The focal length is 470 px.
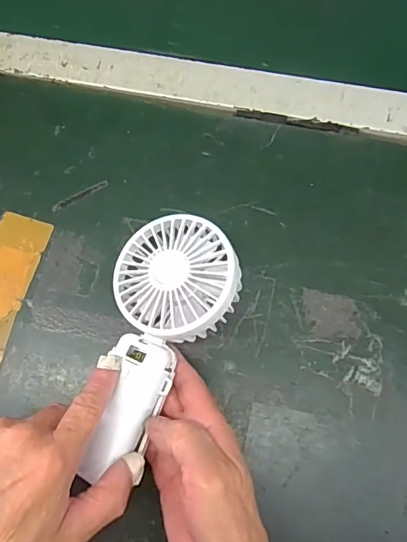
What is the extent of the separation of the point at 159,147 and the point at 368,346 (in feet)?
0.761

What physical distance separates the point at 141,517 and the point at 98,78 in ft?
1.162

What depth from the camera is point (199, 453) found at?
0.876ft

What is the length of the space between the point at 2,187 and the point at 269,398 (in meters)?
0.273

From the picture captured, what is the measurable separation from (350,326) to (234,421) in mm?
115

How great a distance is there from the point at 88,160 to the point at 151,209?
0.230 ft

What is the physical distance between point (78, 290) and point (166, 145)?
0.480ft

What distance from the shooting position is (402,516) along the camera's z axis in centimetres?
35.3

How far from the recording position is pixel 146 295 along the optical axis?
32.3 cm

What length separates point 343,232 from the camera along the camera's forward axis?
397mm

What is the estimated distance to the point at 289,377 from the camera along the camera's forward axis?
367mm

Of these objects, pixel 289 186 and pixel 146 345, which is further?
pixel 289 186

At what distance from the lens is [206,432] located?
0.928 feet

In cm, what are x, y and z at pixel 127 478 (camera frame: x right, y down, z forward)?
(-4.6, 12.1, 28.2)

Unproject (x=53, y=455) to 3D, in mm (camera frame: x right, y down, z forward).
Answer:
(-78, 95, 244)

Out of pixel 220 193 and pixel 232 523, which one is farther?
pixel 220 193

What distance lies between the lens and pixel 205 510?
0.835ft

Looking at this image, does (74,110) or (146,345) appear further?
(74,110)

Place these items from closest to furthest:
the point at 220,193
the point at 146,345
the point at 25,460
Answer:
1. the point at 25,460
2. the point at 146,345
3. the point at 220,193

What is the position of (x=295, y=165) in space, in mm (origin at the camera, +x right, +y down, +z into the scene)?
(78, -91, 405)

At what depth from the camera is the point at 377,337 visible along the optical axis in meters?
0.378

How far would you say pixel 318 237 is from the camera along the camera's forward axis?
39.5 centimetres

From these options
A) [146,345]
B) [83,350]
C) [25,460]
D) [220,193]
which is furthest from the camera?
[220,193]
